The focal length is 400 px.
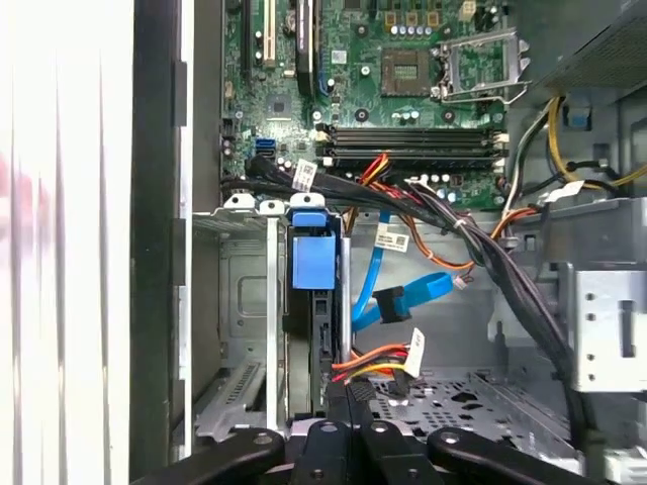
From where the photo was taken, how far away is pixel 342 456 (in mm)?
97

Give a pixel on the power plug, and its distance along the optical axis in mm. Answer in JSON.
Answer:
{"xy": [400, 381], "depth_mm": 221}

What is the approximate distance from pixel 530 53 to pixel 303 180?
21.7 centimetres

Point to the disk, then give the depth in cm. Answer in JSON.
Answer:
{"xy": [322, 337], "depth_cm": 20.9}

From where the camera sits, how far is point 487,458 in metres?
0.101

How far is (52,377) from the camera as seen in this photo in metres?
0.359

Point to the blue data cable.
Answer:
[404,301]

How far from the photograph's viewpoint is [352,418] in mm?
132

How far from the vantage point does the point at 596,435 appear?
0.199m

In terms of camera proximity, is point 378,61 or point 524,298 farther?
point 378,61

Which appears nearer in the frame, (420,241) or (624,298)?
(624,298)

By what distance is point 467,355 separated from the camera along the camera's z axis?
1.181 feet

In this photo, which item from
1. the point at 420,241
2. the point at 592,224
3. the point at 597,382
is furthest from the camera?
the point at 420,241

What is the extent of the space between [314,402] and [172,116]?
0.157 metres

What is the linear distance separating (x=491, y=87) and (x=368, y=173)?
0.469 feet

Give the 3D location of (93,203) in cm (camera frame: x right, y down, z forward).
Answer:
(-20.7, -3.9, 36.2)

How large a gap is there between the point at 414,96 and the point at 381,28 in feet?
0.220

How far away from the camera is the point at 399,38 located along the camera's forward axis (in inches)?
13.74

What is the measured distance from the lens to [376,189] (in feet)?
0.986

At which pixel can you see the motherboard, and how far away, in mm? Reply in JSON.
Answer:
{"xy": [404, 61], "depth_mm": 347}

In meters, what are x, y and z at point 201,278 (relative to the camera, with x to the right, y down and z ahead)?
(-0.085, 0.023, 0.287)
